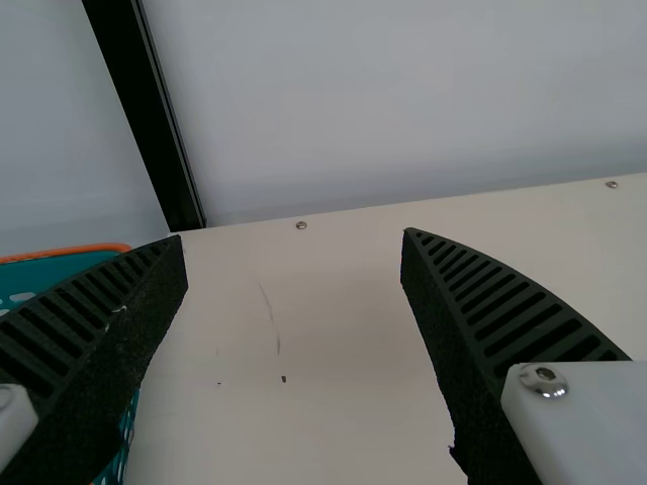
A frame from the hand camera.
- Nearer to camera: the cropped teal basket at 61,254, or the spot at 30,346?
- the spot at 30,346
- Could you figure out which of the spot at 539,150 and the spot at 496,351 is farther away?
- the spot at 539,150
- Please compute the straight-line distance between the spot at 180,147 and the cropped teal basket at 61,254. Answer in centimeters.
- 16.8 cm
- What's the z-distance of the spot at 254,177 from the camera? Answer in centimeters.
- 52.1 cm
